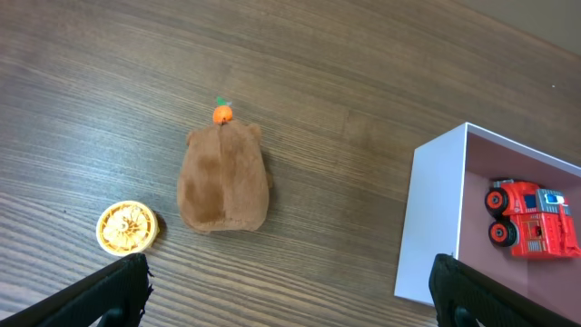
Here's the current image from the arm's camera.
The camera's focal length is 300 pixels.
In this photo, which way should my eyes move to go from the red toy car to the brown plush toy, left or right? left
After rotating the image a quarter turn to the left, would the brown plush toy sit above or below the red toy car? below
